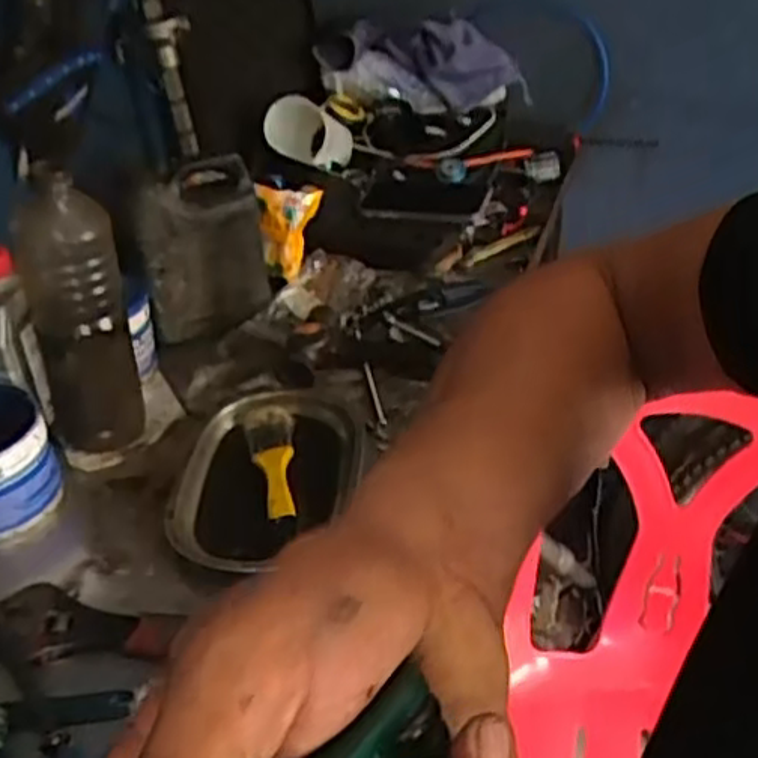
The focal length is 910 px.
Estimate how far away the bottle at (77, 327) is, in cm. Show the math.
Opposite edges: (47, 166), (101, 452)
Real span ~ 25.1 cm
Span in pixels = sqrt((101 - 47)**2 + (452 - 166)**2) = 291 px
Distance from the camera = focal length * real span / span in pixels = 910 * 25.1 / 291 = 78.5 cm
